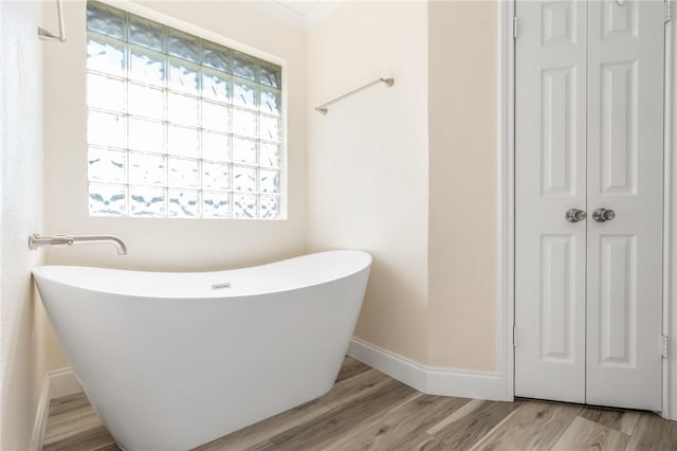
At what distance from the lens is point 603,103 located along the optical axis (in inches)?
56.7

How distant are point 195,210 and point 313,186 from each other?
0.87 metres

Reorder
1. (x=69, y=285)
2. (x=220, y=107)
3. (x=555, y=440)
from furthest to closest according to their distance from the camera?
(x=220, y=107) > (x=555, y=440) > (x=69, y=285)

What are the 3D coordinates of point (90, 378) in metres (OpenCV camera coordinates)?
(-0.82, 0.51, 1.06)

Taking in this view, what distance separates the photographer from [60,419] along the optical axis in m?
1.38

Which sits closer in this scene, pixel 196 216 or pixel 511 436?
pixel 511 436

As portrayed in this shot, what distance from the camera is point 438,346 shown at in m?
1.63

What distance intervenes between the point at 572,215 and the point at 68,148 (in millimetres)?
2454

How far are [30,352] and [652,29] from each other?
2.74 m

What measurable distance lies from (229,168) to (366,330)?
1.45 meters

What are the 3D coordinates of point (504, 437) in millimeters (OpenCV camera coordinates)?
(660, 846, 1275)

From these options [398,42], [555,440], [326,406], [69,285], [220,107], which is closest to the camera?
[69,285]

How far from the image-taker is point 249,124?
237 cm

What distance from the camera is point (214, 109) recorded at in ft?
7.21

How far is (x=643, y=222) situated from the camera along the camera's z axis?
1.40 metres

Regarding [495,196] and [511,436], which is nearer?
[511,436]

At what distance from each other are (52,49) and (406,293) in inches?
85.1

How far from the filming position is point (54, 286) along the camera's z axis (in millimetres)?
1001

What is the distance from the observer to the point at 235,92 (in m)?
2.29

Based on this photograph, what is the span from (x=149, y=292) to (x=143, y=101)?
115 centimetres

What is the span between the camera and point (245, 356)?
3.92 feet

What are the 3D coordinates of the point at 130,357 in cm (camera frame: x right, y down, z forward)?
(-65, 41, 100)

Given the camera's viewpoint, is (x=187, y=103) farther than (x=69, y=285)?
Yes
